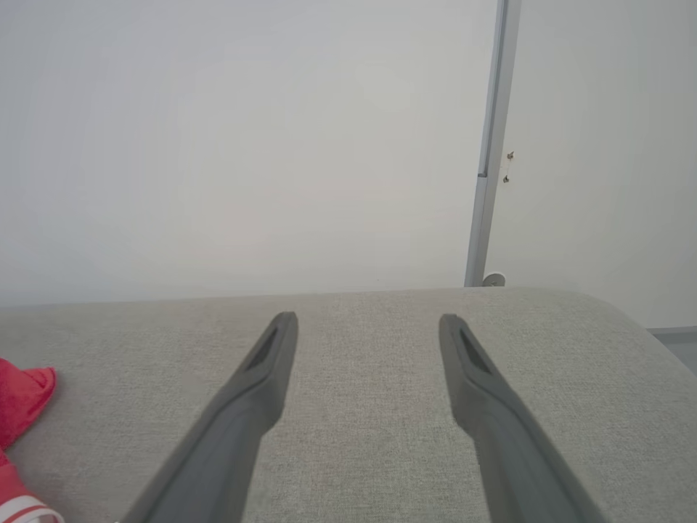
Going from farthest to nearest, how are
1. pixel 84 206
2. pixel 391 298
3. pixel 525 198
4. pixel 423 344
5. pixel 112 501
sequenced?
pixel 525 198 > pixel 84 206 > pixel 391 298 > pixel 423 344 > pixel 112 501

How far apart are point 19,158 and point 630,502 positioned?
74.8cm

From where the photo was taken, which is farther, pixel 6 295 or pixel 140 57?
pixel 6 295

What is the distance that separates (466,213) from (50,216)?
0.63 m

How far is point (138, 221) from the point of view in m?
0.55

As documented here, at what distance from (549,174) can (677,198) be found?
0.27 meters

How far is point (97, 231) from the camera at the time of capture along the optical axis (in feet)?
1.81

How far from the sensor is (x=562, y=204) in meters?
0.64

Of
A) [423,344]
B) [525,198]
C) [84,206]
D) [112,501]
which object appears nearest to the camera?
[112,501]

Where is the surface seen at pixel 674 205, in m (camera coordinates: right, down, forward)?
(0.619, -0.106, 0.643)

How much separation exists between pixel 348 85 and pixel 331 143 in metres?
0.08

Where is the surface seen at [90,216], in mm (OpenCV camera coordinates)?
(-383, -67, 540)

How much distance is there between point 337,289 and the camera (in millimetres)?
618

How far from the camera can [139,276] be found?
590mm

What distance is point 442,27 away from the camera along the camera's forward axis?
17.82 inches

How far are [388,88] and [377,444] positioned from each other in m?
0.43

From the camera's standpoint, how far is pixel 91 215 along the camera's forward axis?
0.54 metres

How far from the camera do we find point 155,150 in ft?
1.64

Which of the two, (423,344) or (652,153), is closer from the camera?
(423,344)

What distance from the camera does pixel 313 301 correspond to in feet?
1.40

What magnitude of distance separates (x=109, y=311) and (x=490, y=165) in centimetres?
57.6

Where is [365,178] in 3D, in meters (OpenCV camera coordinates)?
(0.026, -0.123, 0.533)
